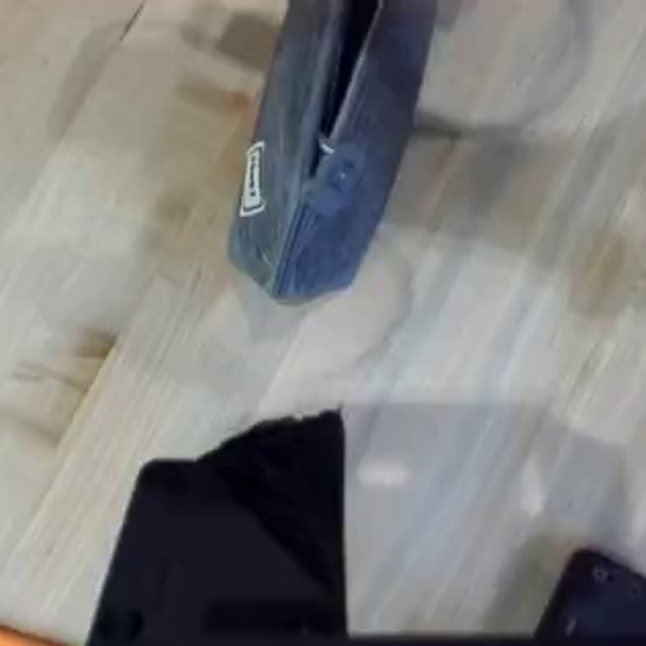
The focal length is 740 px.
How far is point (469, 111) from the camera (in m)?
0.447
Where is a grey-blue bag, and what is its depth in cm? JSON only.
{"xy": [336, 119], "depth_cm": 35.2}
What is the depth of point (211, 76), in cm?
45.1
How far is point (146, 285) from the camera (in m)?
0.437
